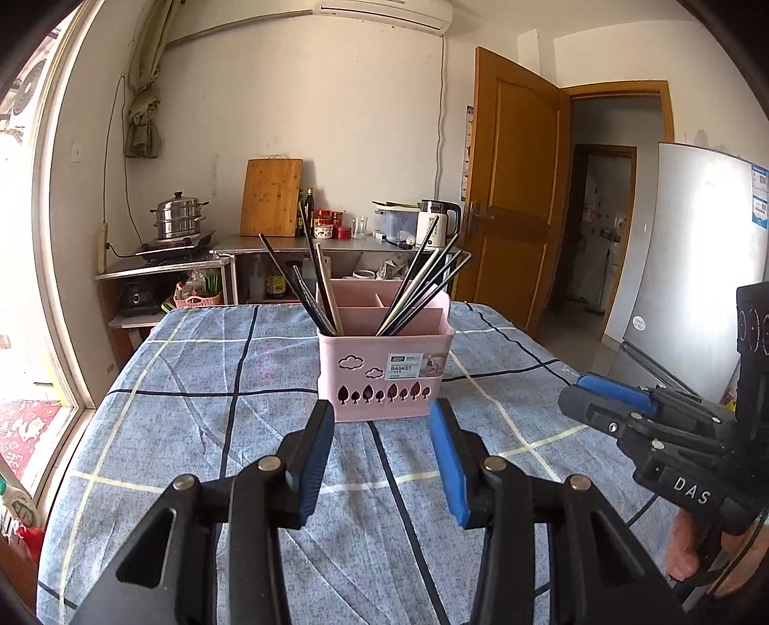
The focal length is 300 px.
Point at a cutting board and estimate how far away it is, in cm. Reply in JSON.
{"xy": [270, 193], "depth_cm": 137.3}
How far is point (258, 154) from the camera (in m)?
1.303
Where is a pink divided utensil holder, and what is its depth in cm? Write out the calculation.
Location: (372, 378)
Edges: (319, 350), (448, 351)
Apparent size = √((448 − 319)² + (351 − 350)²) = 129 px
Physical size ≈ 13.8 cm
Distance from the camera = focal length × physical size ÷ apparent size = 300 × 13.8 ÷ 129 = 32.1 cm
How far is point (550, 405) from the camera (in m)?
0.365
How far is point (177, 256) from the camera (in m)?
1.033
